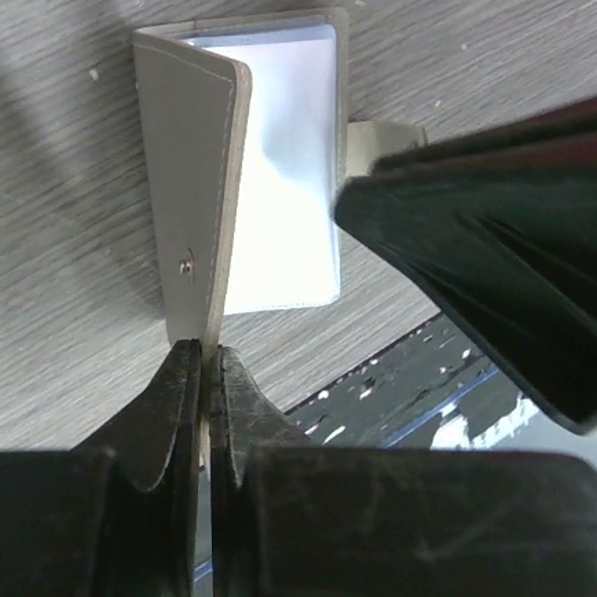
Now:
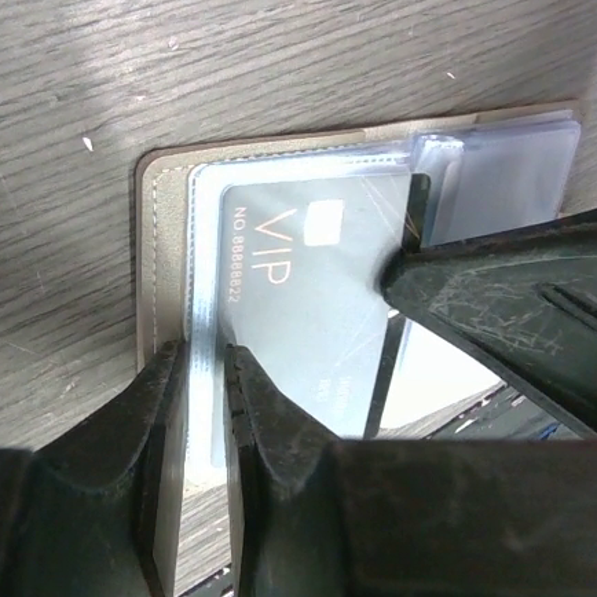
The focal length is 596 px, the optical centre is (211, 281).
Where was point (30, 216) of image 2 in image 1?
[63, 126]
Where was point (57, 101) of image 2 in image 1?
[70, 47]
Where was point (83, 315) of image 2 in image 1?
[107, 198]
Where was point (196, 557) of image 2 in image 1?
hidden
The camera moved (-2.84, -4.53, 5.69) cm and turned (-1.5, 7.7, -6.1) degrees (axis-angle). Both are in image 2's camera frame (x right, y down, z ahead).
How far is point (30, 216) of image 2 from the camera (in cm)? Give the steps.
Match in image 1: (63, 126)
Lens distortion: small
Without the rotation = (63, 126) rotated by (1.5, -7.7, 6.1) degrees = (-7, 82)
Parallax in y = 82 − 216 = -134 px
Pixels from centre = 82 − 281 = -199 px
Depth = (focal length × move down − pixels from centre × move ahead) ÷ parallax = (596 × (-4.53) − (-199) × 5.69) ÷ (-134) = (-2699.88 − (-1132.31)) ÷ (-134) = -1567.57 ÷ (-134) = 11.7 cm
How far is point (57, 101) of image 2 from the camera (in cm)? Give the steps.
Match in image 1: (70, 47)
Lens distortion: small
Without the rotation = (70, 47) rotated by (1.5, -7.7, 6.1) degrees = (9, 0)
Parallax in y = 0 − 101 = -101 px
Pixels from centre = 0 − 281 = -281 px
Depth = (focal length × move down − pixels from centre × move ahead) ÷ parallax = (596 × (-4.53) − (-281) × 5.69) ÷ (-101) = (-2699.88 − (-1598.89)) ÷ (-101) = -1100.99 ÷ (-101) = 10.9 cm
